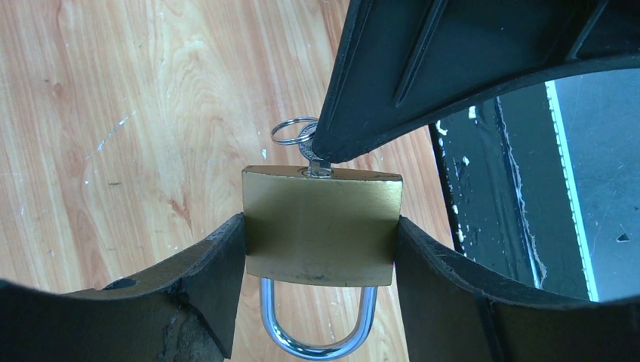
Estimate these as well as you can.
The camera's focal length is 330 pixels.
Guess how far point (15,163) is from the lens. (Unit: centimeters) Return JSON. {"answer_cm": 20.9}
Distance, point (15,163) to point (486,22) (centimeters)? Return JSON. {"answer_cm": 27.5}
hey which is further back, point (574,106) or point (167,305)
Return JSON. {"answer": "point (574,106)"}
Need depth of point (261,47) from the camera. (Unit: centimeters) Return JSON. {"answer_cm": 24.5}
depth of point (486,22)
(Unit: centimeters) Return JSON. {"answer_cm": 9.2}
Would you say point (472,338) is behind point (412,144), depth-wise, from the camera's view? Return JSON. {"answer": false}
